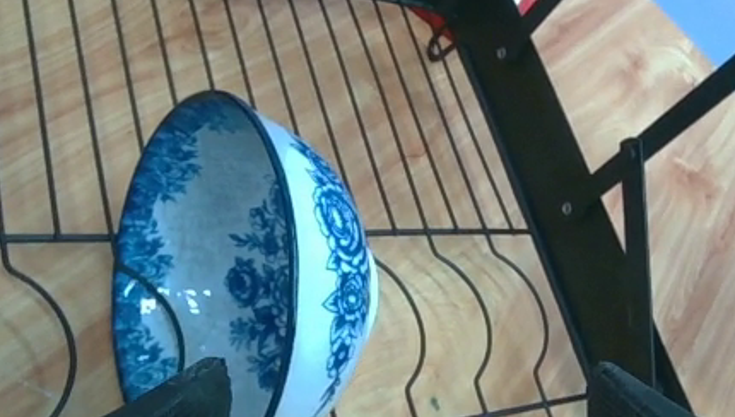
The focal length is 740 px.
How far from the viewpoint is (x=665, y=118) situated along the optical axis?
30.4 cm

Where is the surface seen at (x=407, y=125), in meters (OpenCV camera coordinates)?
(0.023, -0.045, 0.414)

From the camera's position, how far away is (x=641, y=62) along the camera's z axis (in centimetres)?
57.9

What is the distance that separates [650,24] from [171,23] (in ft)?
1.362

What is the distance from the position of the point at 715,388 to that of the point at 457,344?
0.603 feet

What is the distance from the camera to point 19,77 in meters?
0.319

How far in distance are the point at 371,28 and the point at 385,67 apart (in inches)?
1.15

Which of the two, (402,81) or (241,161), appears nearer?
(241,161)

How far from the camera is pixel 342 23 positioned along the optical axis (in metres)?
0.435

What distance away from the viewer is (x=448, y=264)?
367 mm

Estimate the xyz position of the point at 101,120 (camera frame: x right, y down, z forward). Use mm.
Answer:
(-113, -37, 325)

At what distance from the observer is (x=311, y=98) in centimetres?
39.0

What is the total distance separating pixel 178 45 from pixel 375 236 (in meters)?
0.132

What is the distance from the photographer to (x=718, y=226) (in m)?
0.508

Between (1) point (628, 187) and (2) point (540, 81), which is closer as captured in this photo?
(1) point (628, 187)

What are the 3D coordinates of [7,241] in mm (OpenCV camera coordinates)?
(-131, 13, 277)

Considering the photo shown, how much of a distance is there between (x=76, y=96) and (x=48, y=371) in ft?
0.410

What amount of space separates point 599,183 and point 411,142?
0.364 feet

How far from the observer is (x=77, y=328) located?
0.891 feet

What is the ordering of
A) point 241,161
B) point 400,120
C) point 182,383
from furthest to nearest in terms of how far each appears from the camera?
point 400,120, point 241,161, point 182,383

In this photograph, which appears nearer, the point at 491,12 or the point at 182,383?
the point at 182,383

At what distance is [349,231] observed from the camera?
207mm

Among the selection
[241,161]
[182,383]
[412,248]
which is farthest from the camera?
[412,248]
